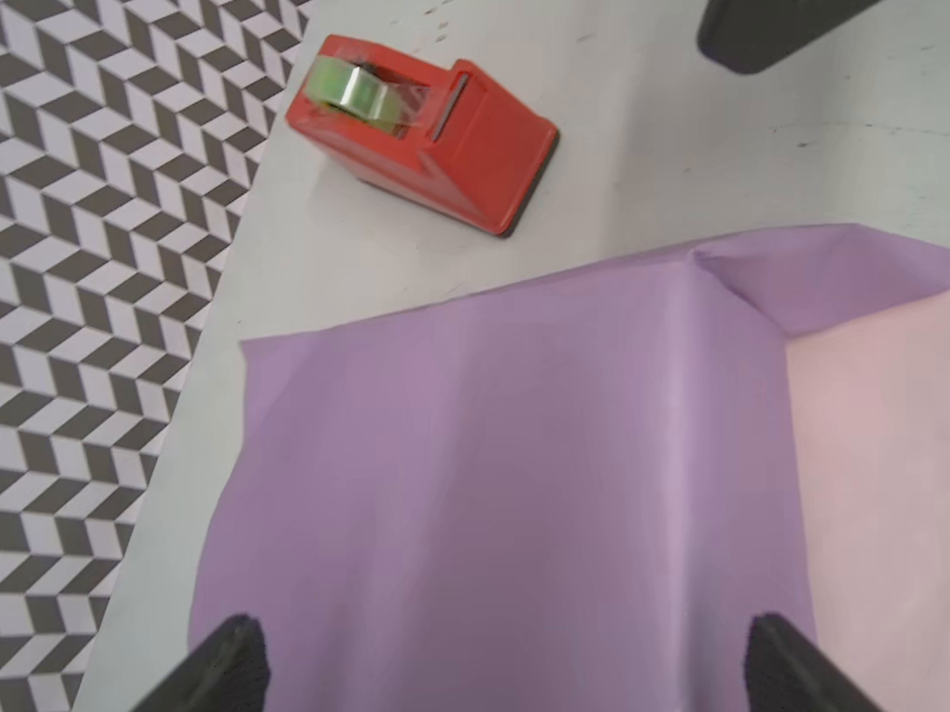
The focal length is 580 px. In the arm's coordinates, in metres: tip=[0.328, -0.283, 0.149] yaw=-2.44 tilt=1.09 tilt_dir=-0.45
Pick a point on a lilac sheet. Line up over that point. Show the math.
Lilac sheet: pixel (499, 463)
Where the gripper would land: (615, 621)
Offset right in the picture ≈ -0.031 m
Offset up in the picture ≈ 0.036 m
Picture right, in the arm's axes = (cos(yaw), sin(yaw)) = (cos(-2.44), sin(-2.44)) = (-0.764, -0.645)
Picture up, in the arm's axes = (-sin(yaw), cos(yaw)) = (0.645, -0.764)
Move = offset right × picture right + offset up × picture up = -0.031 × (-0.764, -0.645) + 0.036 × (0.645, -0.764) = (0.047, -0.008) m
Goal = tip + move = (0.328, -0.283) + (0.047, -0.008) = (0.375, -0.291) m
Distance to move = √(0.047² + (-0.008)²) = 0.048 m
Lined up before the move (within 0.02 m)? 0.048 ≥ 0.02, so no
